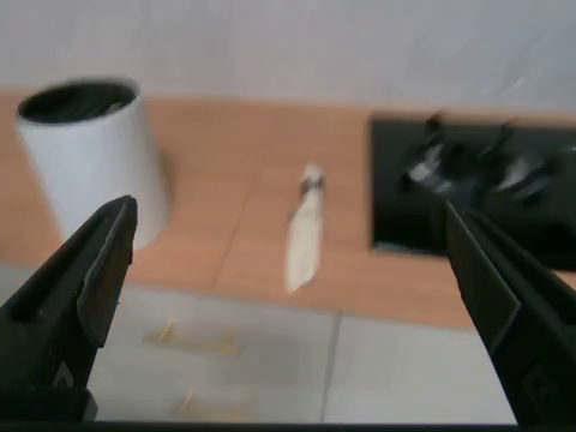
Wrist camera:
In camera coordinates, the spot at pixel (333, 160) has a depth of 718mm.
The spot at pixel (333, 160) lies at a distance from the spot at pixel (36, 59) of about 843mm.
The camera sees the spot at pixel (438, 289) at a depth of 495mm.
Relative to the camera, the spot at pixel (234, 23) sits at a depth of 848mm.
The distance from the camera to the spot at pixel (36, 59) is 971mm.
